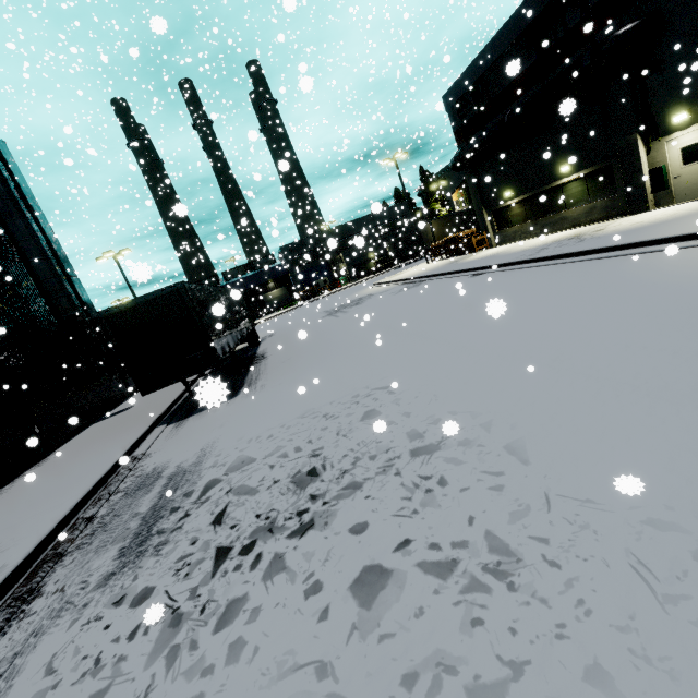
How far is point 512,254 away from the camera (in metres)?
17.6

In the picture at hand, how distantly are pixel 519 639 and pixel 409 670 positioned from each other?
734 mm

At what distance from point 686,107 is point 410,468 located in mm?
17876

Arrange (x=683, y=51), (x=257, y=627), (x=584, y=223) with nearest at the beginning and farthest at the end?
(x=257, y=627) → (x=683, y=51) → (x=584, y=223)

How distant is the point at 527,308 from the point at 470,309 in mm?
2263

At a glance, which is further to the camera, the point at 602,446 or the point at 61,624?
the point at 61,624

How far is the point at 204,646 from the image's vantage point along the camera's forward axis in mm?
3010

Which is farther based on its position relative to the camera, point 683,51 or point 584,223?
point 584,223

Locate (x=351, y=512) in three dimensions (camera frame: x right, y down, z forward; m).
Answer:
(0.03, 1.84, 3.95)

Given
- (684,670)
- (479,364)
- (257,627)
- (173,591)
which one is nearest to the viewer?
(684,670)

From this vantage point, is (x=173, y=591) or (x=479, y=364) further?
(x=479, y=364)

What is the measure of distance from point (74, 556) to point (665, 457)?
25.3 feet

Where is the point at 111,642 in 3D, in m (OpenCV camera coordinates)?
(-2.34, 2.89, 3.44)

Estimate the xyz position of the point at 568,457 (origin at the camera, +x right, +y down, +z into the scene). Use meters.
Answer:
(2.22, 1.09, 3.52)

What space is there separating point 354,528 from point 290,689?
1.42 meters

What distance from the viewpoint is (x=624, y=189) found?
16016 mm

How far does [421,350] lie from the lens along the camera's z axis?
8.80 meters

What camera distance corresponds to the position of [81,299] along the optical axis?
19484 millimetres

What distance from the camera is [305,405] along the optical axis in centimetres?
812

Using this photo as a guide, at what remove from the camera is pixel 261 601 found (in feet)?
10.6

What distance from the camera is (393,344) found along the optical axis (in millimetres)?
10492

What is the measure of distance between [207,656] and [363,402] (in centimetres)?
453

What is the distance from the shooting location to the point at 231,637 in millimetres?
2992
